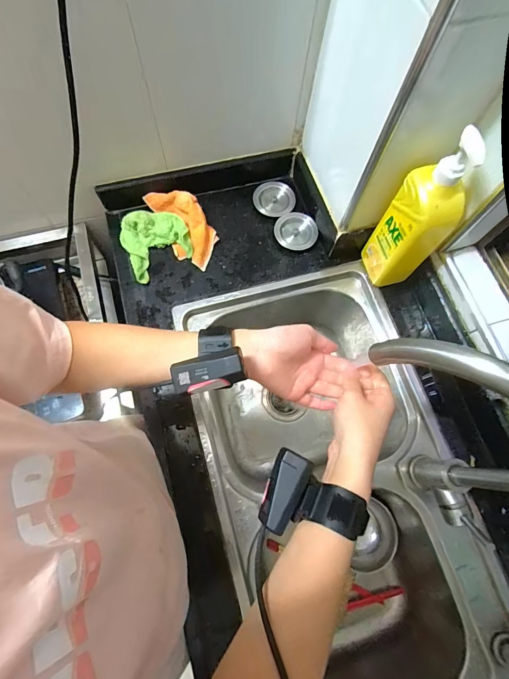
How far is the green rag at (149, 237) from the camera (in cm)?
65.0
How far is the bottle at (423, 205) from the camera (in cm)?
53.2
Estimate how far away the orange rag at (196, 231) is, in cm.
65.7
